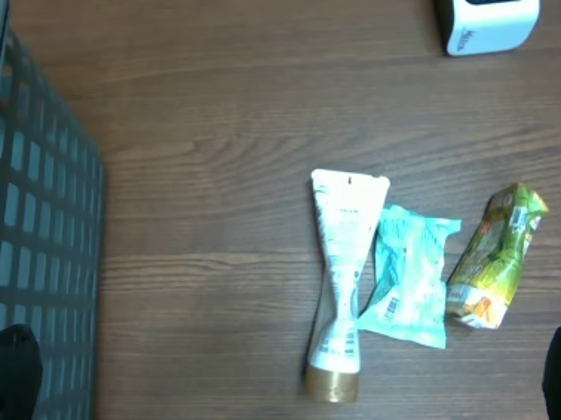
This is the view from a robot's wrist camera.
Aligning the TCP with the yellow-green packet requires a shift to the right.
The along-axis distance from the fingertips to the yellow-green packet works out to 28 centimetres.
